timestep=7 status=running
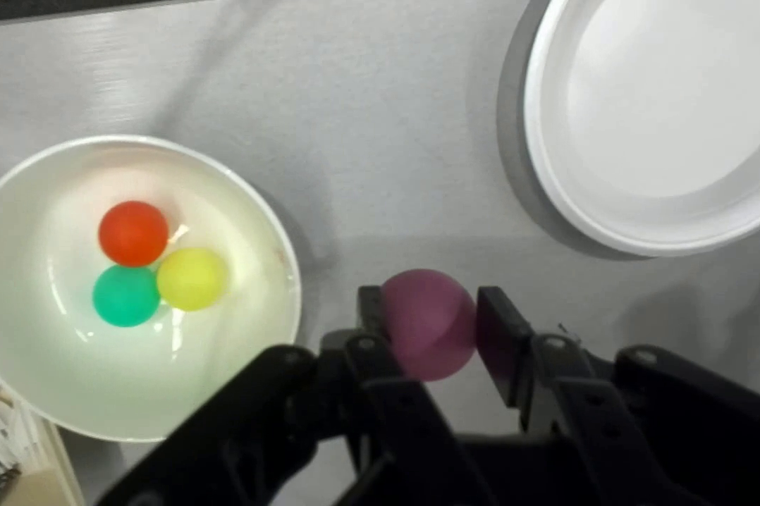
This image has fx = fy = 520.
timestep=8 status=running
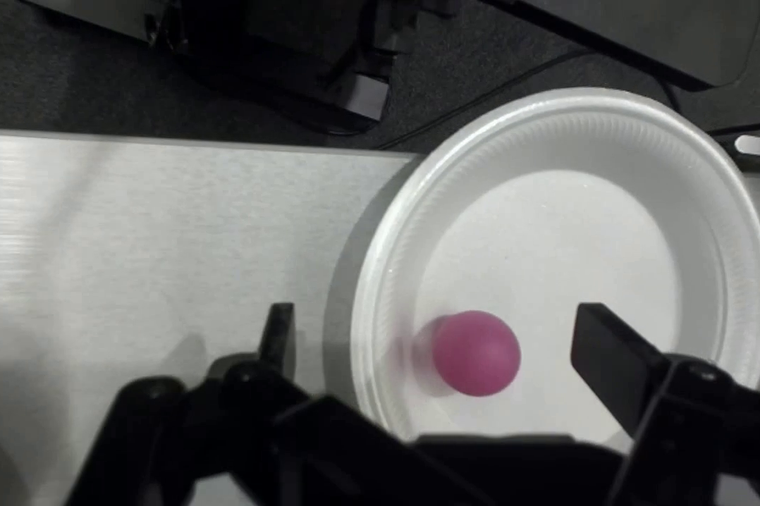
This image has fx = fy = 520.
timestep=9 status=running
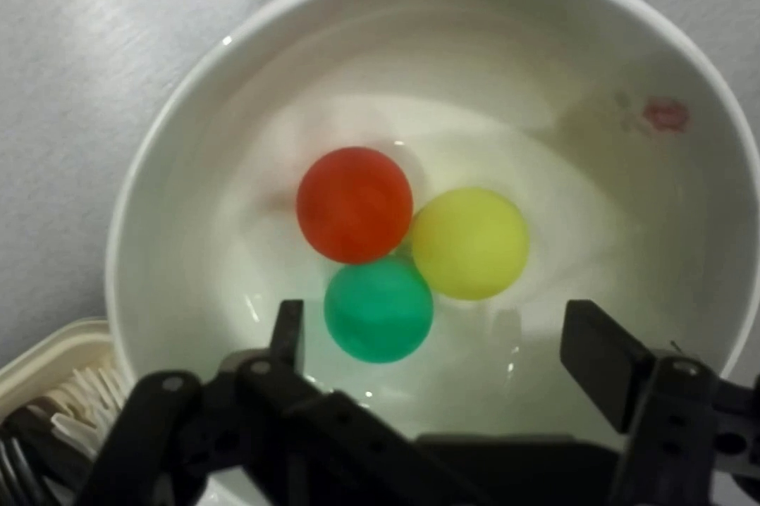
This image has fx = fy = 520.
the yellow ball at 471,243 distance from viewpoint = 0.181 m
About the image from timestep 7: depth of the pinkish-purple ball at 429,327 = 0.177 m
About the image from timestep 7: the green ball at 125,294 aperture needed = 0.040 m
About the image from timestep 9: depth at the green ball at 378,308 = 0.189 m
